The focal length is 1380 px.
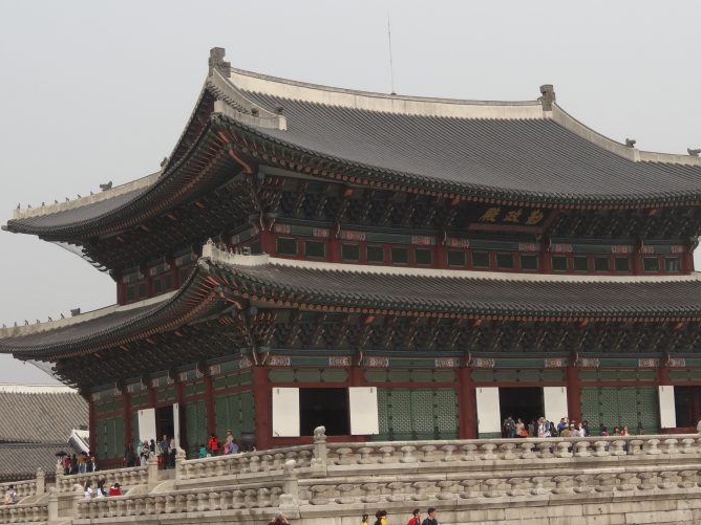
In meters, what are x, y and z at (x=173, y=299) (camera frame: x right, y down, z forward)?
(-5.30, 1.10, 41.67)

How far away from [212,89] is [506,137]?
14.3m

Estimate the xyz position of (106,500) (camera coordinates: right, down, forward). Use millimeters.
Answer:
(-6528, 6381, 37223)

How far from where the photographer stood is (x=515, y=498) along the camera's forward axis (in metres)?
32.4

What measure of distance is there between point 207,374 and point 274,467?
11131 millimetres

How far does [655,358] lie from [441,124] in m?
14.1

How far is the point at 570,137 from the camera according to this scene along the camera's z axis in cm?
5930

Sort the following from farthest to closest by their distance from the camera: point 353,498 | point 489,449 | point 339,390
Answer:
point 339,390 → point 489,449 → point 353,498

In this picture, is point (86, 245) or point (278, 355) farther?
point (86, 245)

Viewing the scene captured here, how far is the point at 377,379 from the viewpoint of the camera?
44644 mm

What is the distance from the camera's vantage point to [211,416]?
45.4 metres

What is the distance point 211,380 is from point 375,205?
8.04m

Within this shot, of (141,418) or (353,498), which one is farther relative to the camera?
(141,418)

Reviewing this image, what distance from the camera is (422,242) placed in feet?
158

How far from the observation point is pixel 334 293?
41.5 meters

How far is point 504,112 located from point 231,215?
17.9 meters

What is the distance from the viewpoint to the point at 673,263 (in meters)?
52.9

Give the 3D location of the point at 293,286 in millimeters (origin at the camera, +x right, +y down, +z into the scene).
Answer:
(-1693, 716, 41013)

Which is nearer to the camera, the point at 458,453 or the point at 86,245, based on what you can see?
the point at 458,453

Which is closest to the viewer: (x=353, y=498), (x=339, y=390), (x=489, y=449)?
(x=353, y=498)

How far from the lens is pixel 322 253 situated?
4605cm

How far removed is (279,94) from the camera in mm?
53380

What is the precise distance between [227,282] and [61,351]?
13.3 meters
